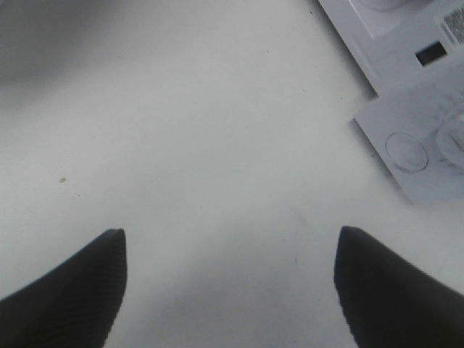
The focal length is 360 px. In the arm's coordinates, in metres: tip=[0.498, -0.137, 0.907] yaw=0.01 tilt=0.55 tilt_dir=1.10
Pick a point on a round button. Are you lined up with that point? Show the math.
Round button: at (407, 151)
Spot straight below the gripper: (168, 225)
Offset right in the image ≈ 0.183 m
Offset up in the image ≈ 0.057 m
Image right, in the arm's axes = (cos(yaw), sin(yaw)) = (cos(0.01), sin(0.01)) = (1.000, 0.010)
Image up, in the arm's axes = (-sin(yaw), cos(yaw)) = (-0.010, 1.000)
Move = offset right × image right + offset up × image up = 0.183 × (1.000, 0.010) + 0.057 × (-0.010, 1.000) = (0.182, 0.059) m
Target = tip + move = (0.498, -0.137) + (0.182, 0.059) = (0.680, -0.078) m
Length of the move = √(0.182² + 0.059²) = 0.191 m
Lined up (within 0.02 m)? 0.191 ≥ 0.02, so no
